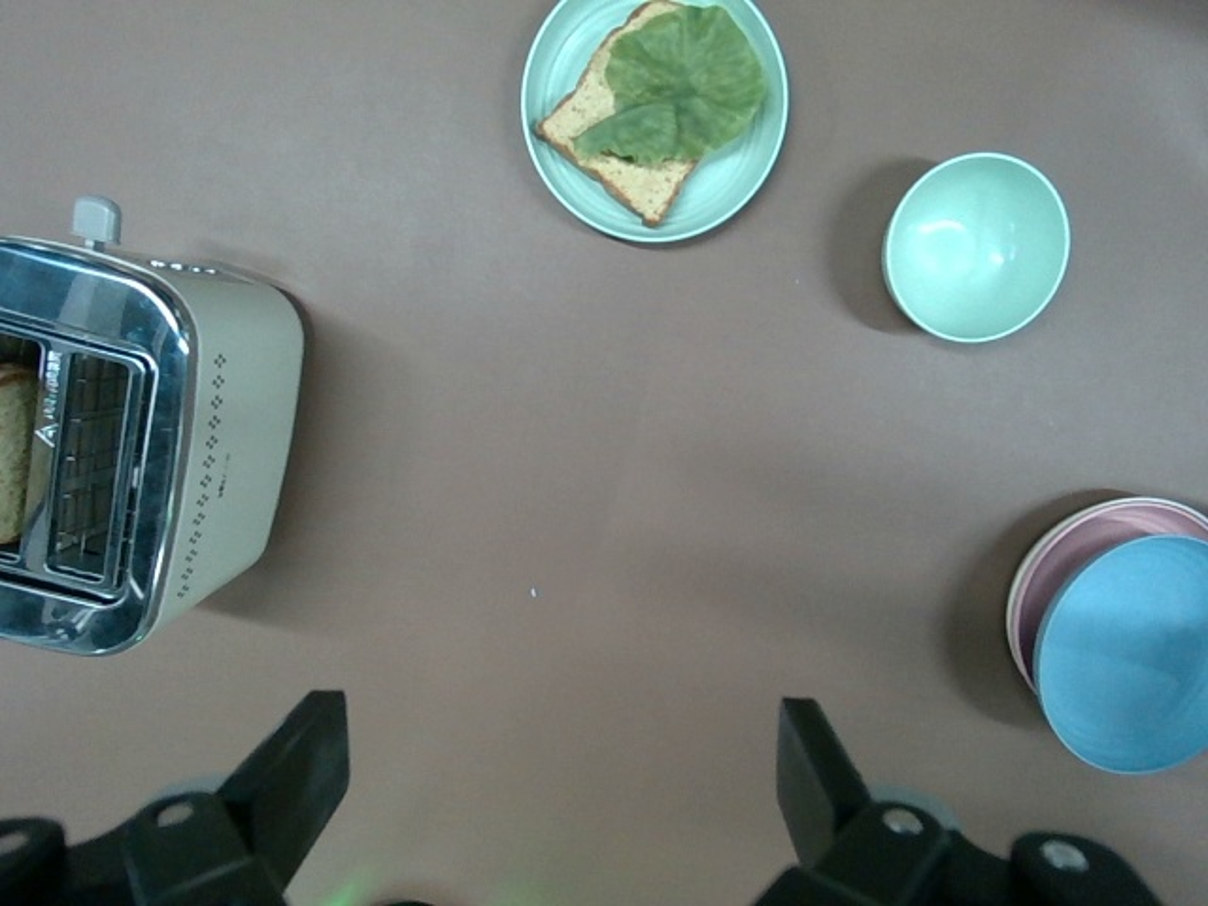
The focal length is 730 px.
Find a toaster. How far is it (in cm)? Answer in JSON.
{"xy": [148, 442], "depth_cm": 43.4}
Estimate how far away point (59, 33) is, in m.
0.56
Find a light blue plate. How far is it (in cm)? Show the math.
Position in the image: (1122, 642)
Edge pixels: (1122, 544), (1122, 772)
Apparent size = 772 - 544 = 228 px
Real size ~ 19.0 cm
Depth = focal length * real size / apparent size = 730 * 19.0 / 228 = 60.8 cm
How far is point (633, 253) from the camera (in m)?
0.59
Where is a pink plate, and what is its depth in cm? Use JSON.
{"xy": [1114, 523], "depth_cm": 60.3}
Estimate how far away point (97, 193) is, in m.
0.58
